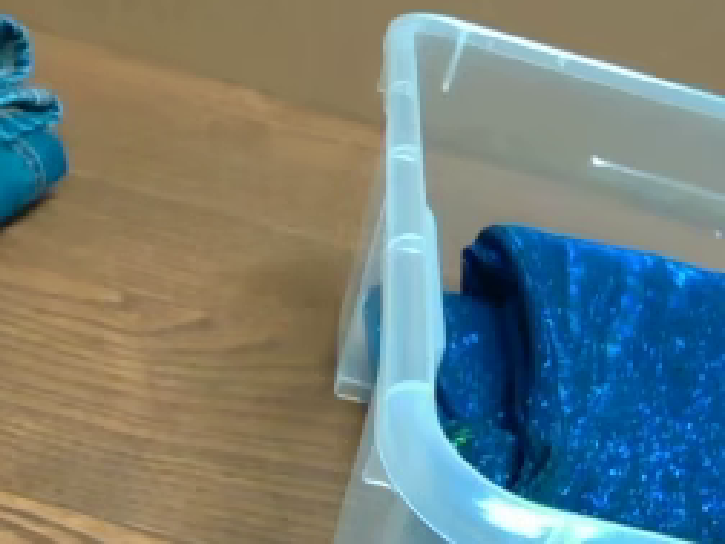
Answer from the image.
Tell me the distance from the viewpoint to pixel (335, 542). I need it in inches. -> 12.4 in
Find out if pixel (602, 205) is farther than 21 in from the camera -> No
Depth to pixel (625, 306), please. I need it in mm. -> 354 mm
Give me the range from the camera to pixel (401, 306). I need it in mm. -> 202 mm
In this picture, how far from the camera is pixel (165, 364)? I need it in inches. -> 14.4 in
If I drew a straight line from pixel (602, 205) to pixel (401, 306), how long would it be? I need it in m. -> 0.235 m
